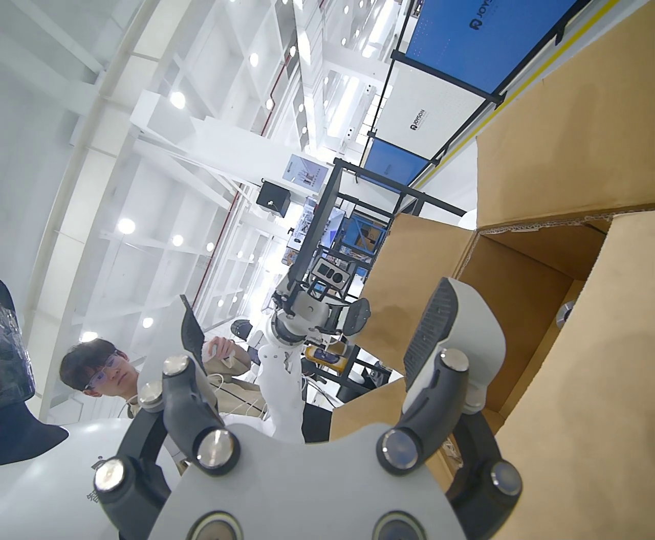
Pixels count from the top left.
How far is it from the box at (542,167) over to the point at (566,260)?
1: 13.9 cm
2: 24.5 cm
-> 1
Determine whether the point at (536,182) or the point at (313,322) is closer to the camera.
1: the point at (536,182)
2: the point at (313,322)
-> 1
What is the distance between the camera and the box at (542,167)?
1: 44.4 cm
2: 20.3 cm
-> 2
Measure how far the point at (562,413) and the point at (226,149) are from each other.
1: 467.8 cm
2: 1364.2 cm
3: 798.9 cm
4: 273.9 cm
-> 1
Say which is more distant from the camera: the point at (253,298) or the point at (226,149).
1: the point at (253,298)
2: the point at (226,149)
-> 1
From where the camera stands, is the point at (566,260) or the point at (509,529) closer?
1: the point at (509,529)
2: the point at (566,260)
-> 1
